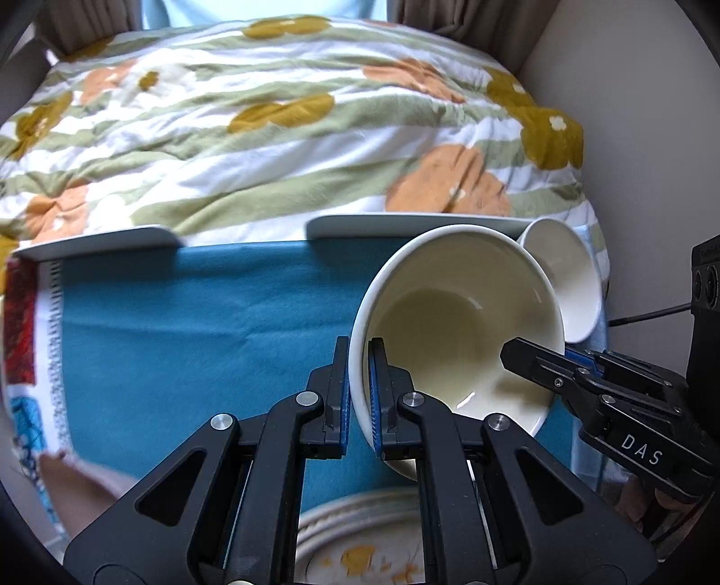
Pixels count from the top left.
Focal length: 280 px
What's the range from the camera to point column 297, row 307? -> 205 millimeters.
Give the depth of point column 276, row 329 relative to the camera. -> 198 millimeters.
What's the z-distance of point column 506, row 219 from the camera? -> 222 millimeters.
